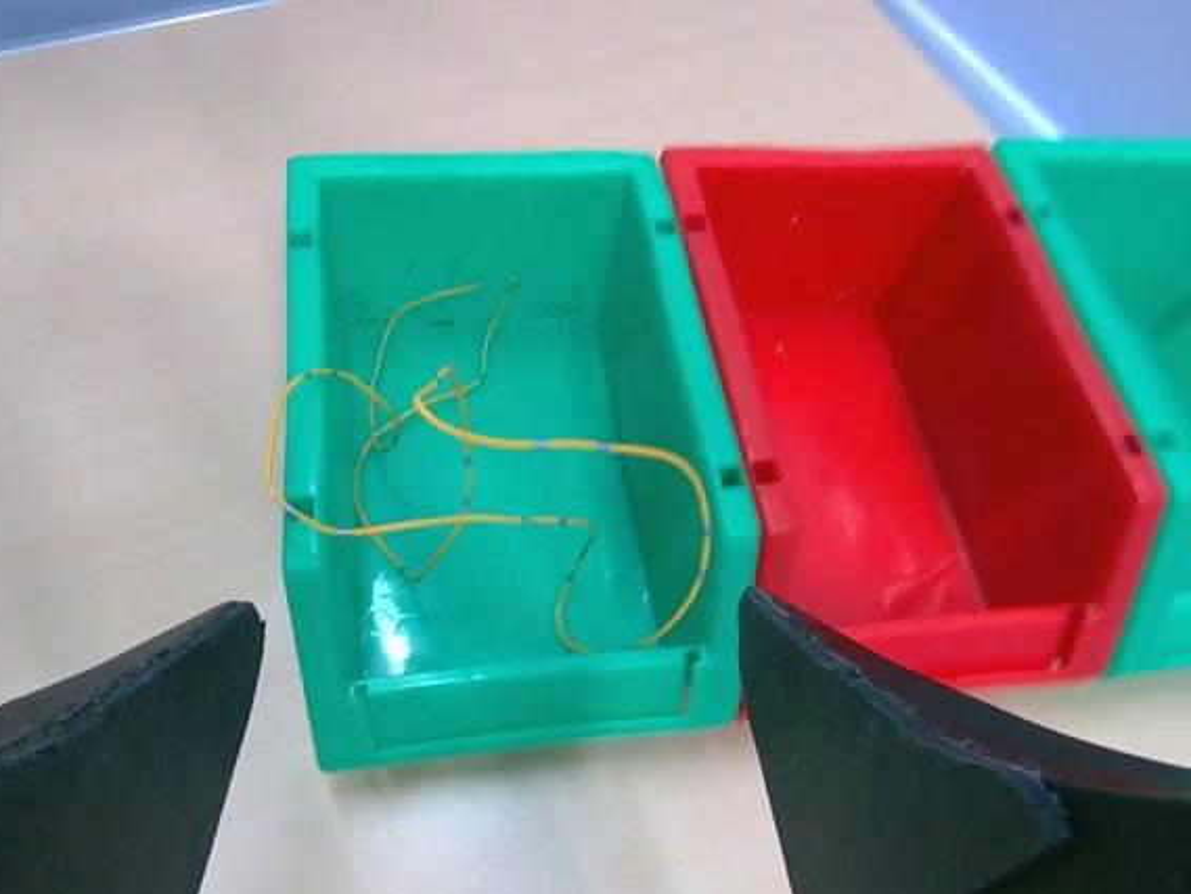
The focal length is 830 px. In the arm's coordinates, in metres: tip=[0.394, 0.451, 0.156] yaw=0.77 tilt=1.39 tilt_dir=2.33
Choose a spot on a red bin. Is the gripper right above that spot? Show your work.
Red bin: pixel (955, 480)
Going straight down, the gripper lands at: (472, 743)
Offset right in the image: about 0.175 m
Offset up in the image: about 0.102 m
Image right, in the arm's axes = (cos(yaw), sin(yaw)) = (cos(0.77), sin(0.77)) = (0.718, 0.696)
Image up, in the arm's axes = (-sin(yaw), cos(yaw)) = (-0.696, 0.718)
Move = offset right * image right + offset up * image up = 0.175 * (0.718, 0.696) + 0.102 * (-0.696, 0.718) = (0.055, 0.195) m
New position = tip + move = (0.394, 0.451) + (0.055, 0.195) = (0.449, 0.646) m
Distance to move = sqrt(0.055^2 + 0.195^2) = 0.203 m
Lined up (within 0.02 m)? 0.203 >= 0.02, so no
